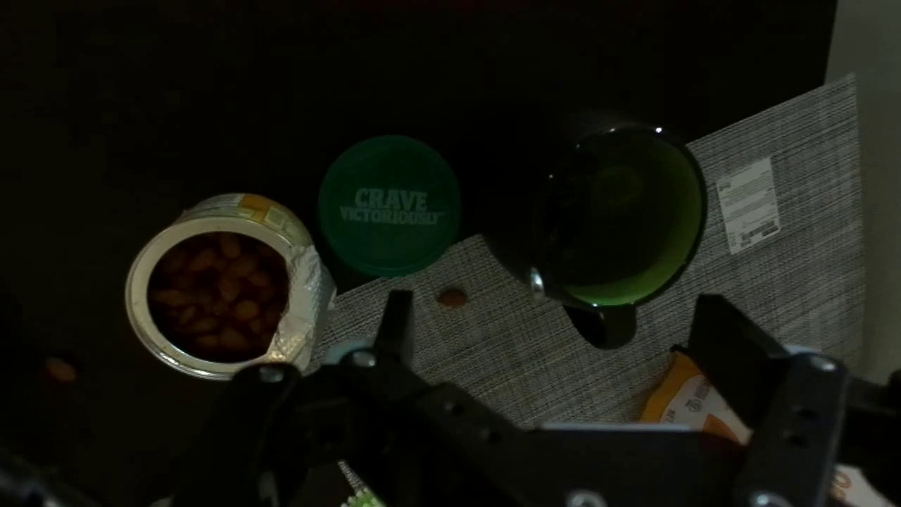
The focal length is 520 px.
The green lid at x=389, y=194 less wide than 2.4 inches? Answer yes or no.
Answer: no
